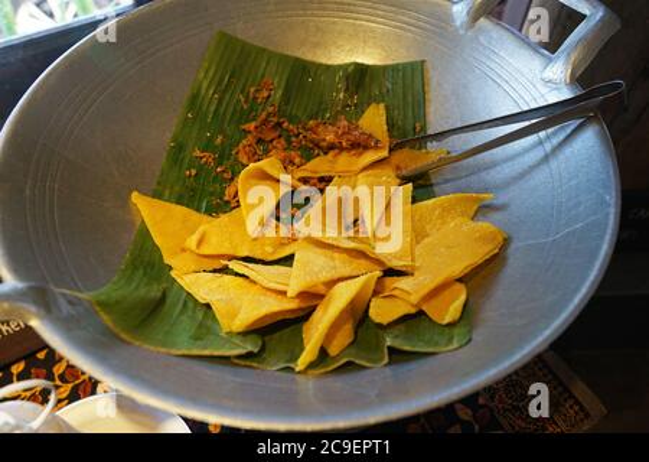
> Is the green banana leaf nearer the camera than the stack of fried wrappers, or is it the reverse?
the stack of fried wrappers
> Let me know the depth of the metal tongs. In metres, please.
0.653 meters
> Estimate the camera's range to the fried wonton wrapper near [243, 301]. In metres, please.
0.610 meters
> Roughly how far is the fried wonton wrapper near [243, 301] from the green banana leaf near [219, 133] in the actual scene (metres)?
0.187 meters
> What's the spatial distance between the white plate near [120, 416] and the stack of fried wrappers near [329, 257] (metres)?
0.206 meters
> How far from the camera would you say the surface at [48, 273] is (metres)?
0.592 meters
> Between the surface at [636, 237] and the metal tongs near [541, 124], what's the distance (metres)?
0.253 meters
